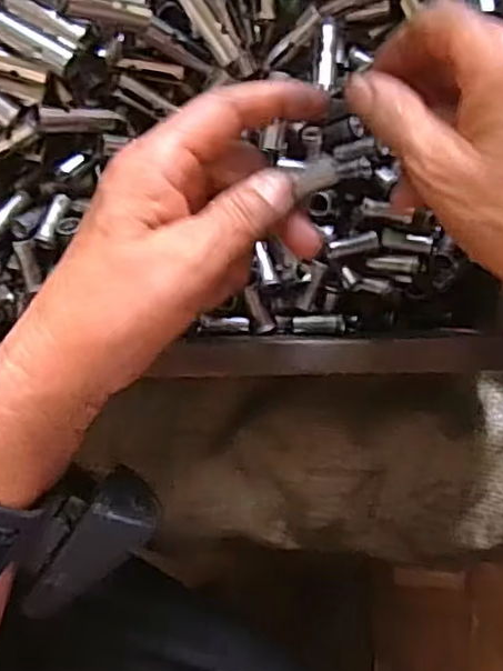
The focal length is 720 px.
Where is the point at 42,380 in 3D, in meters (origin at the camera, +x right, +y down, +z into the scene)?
(-0.071, 0.015, 0.245)

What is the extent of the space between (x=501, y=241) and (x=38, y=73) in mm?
201

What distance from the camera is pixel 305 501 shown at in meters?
0.400

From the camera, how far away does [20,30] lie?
0.950 ft

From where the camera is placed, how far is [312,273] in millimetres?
349

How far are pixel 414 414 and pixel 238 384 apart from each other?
0.098 m

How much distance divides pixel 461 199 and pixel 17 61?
0.630ft

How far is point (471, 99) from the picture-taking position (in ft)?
0.813

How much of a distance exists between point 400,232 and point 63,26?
7.02 inches

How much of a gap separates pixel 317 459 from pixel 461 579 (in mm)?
544

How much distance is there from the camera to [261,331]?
356mm

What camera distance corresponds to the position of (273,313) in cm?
35.7

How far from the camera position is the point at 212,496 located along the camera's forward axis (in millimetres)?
396

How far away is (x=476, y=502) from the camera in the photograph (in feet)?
1.298

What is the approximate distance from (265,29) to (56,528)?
0.247 m

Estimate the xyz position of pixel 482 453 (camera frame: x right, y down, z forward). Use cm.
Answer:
(12.5, 6.3, 39.3)

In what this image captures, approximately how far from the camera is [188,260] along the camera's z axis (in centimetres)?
24.4

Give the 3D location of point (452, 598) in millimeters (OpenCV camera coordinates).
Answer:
(226, 293, 823)
